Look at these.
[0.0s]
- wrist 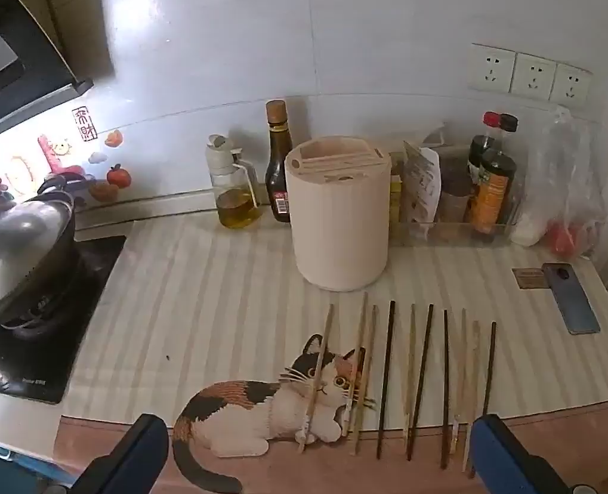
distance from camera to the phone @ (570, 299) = 48 centimetres
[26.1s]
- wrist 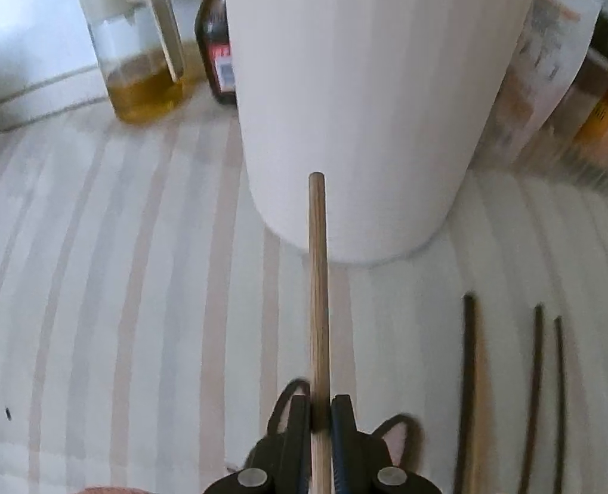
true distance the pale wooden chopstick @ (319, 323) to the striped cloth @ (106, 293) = 18 centimetres
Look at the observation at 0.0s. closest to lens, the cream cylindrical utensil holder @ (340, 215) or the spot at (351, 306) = the cream cylindrical utensil holder @ (340, 215)
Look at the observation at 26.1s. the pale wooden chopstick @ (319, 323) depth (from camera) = 12 centimetres
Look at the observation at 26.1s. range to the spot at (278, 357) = 21 centimetres
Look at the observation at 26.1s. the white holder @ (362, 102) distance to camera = 13 centimetres
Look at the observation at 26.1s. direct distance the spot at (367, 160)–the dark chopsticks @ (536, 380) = 18 centimetres
